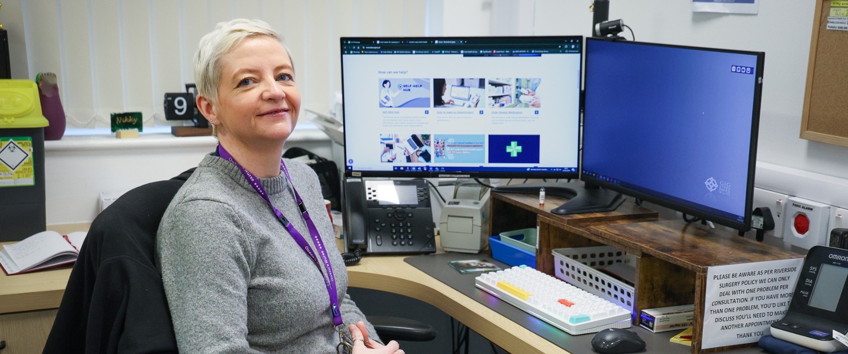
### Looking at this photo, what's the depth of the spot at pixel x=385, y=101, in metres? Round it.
Close to 2.59 m.

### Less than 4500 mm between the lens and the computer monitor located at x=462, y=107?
Yep

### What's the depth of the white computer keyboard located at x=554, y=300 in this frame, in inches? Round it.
Depth: 86 in.

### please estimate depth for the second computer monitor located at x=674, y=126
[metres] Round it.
I'd say 2.18 m.

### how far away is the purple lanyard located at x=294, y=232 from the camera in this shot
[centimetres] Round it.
Estimated at 204 cm.

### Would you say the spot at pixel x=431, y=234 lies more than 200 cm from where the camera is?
Yep

